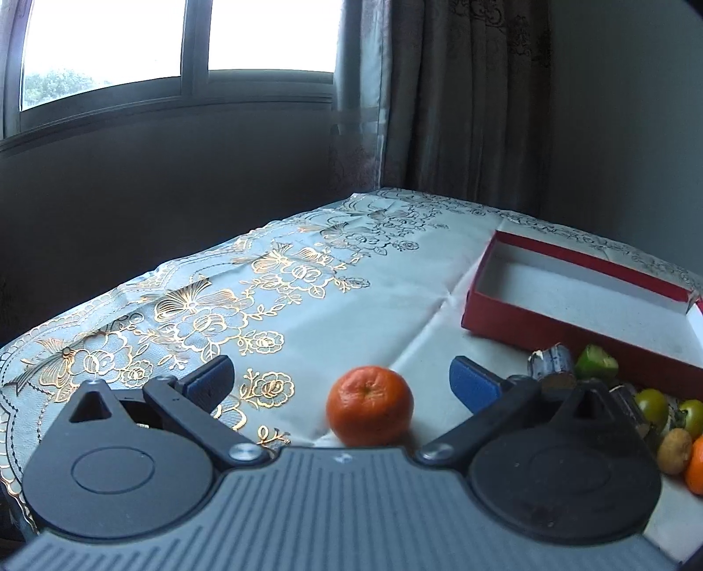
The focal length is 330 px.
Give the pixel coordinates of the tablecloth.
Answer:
(308, 281)

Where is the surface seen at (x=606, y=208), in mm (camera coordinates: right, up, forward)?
(999, 264, 916)

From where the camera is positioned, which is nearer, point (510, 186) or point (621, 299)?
point (621, 299)

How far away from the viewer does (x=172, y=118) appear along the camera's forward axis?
63.6 cm

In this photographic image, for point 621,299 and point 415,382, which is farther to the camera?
point 621,299

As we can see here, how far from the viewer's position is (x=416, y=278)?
32.8 centimetres

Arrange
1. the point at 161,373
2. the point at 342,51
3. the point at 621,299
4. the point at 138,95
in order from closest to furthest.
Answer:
the point at 161,373 → the point at 621,299 → the point at 138,95 → the point at 342,51

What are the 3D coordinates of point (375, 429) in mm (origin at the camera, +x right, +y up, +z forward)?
(16, -72, 144)

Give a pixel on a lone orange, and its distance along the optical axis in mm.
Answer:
(370, 412), 146 mm

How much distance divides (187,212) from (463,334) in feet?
2.351

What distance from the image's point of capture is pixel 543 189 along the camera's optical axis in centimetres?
113.7

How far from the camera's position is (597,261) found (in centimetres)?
31.2

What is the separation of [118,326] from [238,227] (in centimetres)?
61.6

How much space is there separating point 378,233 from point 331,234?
65 mm

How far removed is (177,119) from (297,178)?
35.6 cm

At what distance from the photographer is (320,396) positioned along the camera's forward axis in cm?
18.7

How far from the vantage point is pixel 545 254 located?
1.131 feet

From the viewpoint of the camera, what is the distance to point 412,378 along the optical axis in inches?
8.02

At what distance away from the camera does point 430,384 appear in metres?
0.199
